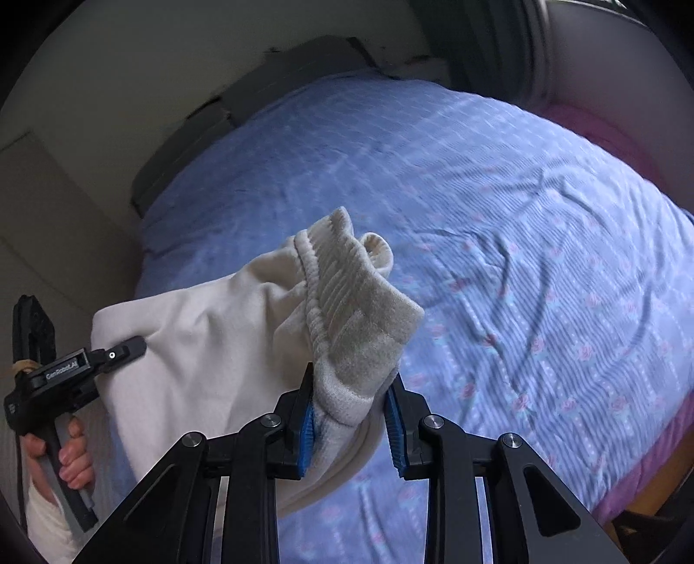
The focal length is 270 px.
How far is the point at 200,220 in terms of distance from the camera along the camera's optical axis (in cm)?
84.9

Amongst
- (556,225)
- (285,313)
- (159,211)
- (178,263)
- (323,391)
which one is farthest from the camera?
(159,211)

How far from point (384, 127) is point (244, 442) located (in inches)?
31.13

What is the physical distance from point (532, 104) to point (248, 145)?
1.45 metres

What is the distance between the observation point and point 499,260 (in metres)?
0.31

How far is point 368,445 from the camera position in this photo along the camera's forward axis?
0.368 ft

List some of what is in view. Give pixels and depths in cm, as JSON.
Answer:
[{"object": "elastic waistband", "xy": [347, 278], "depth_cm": 11.9}, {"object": "blue rose-print bedsheet", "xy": [542, 243], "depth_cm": 29.0}]

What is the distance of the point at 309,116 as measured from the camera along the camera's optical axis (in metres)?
0.97

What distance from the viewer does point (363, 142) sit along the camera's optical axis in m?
0.64

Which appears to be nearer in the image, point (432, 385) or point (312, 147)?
point (432, 385)

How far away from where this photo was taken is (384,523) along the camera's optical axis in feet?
0.70

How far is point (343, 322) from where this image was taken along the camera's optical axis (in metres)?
0.11

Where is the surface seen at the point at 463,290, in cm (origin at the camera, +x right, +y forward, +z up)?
(14.0, 31.1, 1.0)

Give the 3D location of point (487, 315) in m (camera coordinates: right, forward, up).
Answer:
(0.160, 0.284, -0.019)

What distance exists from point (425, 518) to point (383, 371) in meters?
0.24

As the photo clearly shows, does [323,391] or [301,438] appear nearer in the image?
[301,438]

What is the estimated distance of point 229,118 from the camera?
123.7cm

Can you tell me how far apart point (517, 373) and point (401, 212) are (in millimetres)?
307
